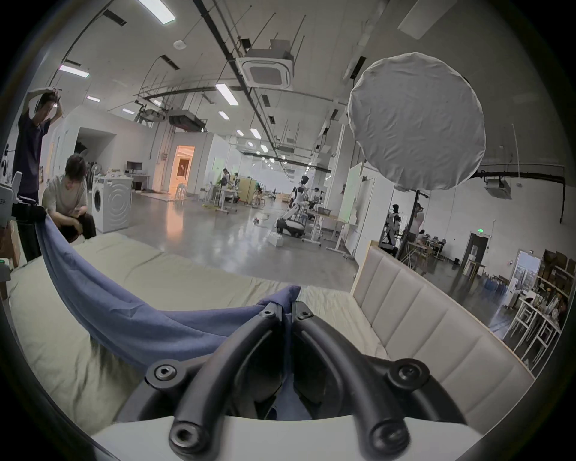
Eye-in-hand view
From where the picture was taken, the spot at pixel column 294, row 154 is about twenty-three feet away.
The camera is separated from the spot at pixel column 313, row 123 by twenty feet.
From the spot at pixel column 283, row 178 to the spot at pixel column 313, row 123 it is nine feet.
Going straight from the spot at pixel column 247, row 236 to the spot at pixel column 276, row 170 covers fourteen feet.
